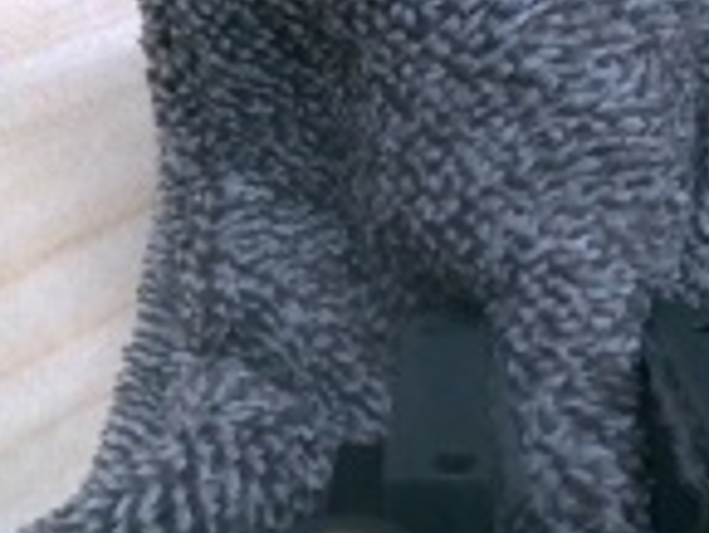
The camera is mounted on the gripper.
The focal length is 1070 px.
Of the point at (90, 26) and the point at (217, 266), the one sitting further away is the point at (90, 26).
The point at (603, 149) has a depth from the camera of 8.6 cm.
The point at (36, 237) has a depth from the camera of 13.7 cm.
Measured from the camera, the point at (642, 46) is 8.8 cm away.
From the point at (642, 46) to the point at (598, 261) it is 1.9 cm.
